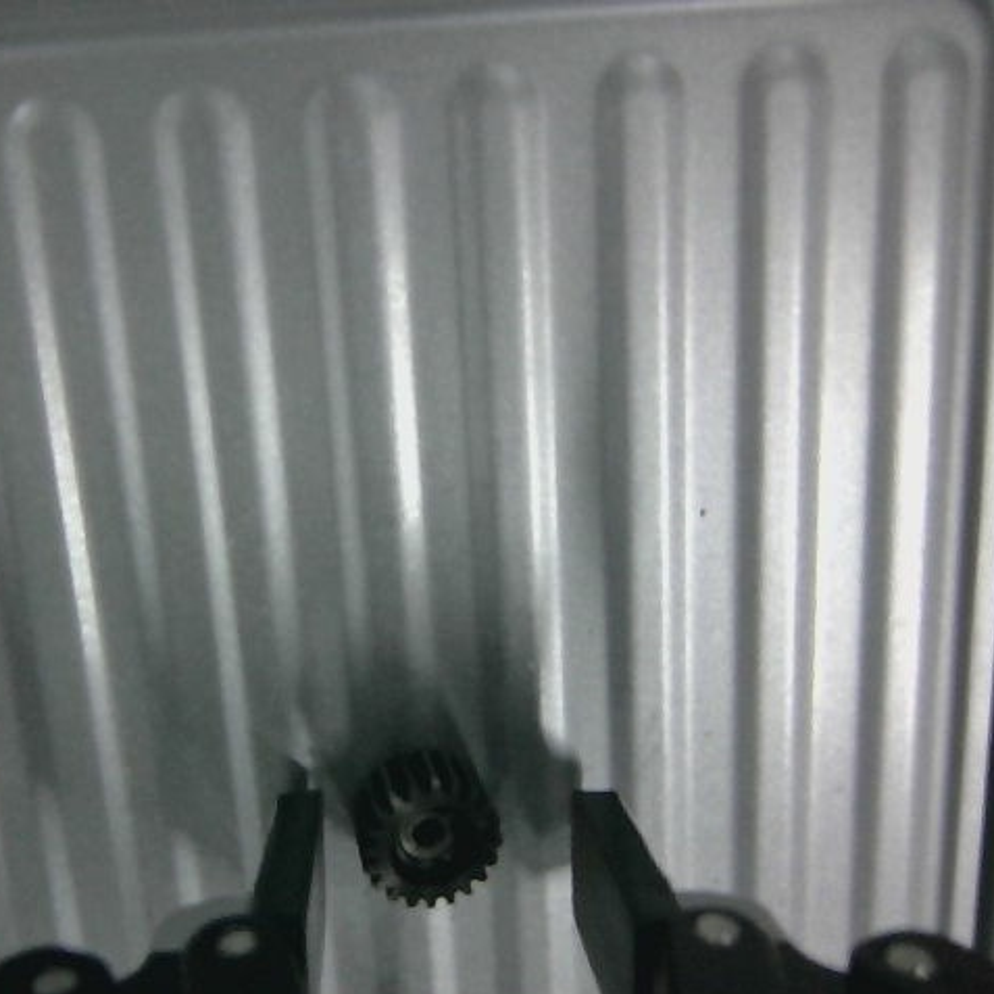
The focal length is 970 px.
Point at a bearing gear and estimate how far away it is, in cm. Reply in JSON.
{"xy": [428, 824], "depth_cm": 14.8}
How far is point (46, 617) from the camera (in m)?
0.146
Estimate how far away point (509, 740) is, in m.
0.154
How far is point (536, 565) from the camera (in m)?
0.148
